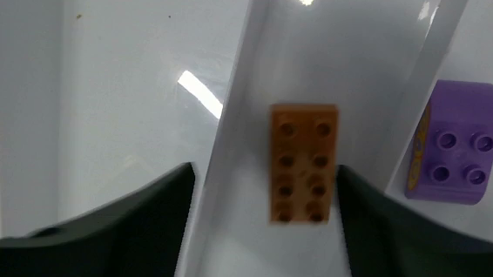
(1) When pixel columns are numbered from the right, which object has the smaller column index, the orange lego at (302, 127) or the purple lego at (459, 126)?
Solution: The purple lego.
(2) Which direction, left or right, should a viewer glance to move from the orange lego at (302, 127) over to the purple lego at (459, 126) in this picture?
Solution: Right.
